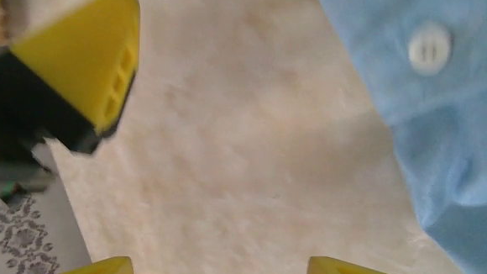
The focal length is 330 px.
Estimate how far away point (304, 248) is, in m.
0.196
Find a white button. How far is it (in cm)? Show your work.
Position in the image: (429, 50)
Opposite edges: (410, 39), (449, 58)
Apparent span = √((449 − 410)² + (58 − 39)²) = 43 px
Physical span ≈ 1.5 cm
Depth = focal length × physical span ÷ apparent span = 330 × 1.5 ÷ 43 = 11.5 cm
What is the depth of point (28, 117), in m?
0.147
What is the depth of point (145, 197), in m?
0.331
